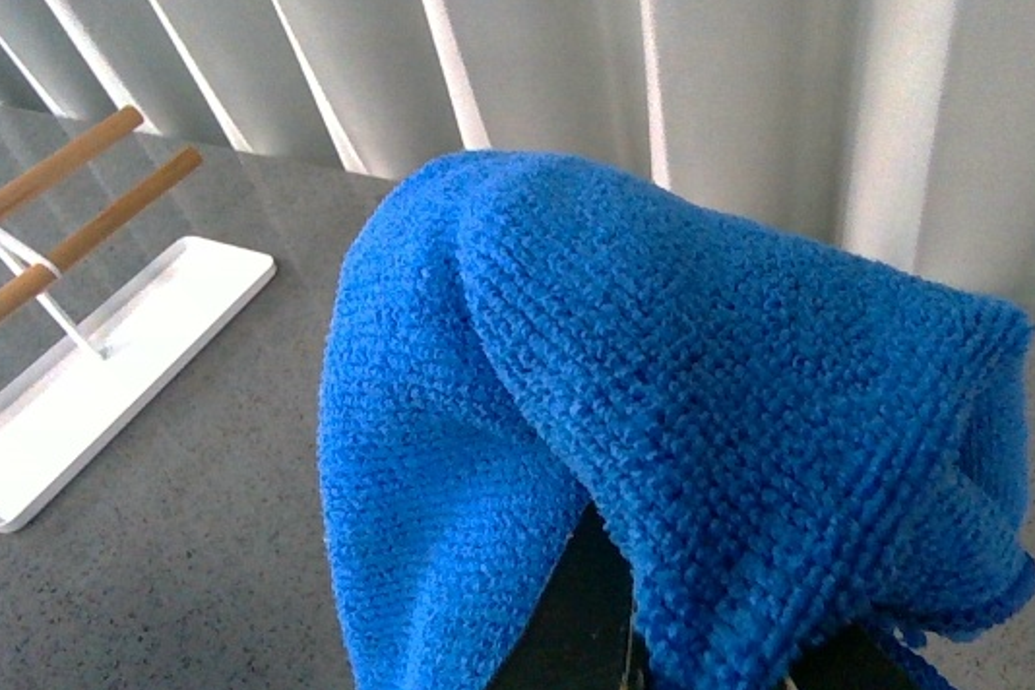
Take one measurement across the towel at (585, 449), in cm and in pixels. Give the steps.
True size ≈ 9.5 cm
Edges: (318, 449), (1026, 449)
Size in the image = 1026 - 318 = 708 px
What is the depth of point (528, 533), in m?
0.101
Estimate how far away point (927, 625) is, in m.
0.080
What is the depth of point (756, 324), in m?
0.078
